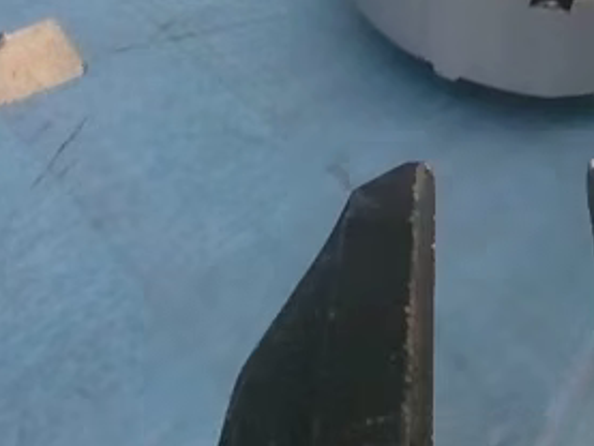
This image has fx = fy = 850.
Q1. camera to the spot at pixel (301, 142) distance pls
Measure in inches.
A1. It's about 7 inches away.

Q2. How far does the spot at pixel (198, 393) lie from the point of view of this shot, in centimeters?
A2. It's 13 centimeters away.

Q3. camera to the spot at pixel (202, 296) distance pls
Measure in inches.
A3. Looks like 6 inches.

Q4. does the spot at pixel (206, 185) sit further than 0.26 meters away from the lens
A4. No.

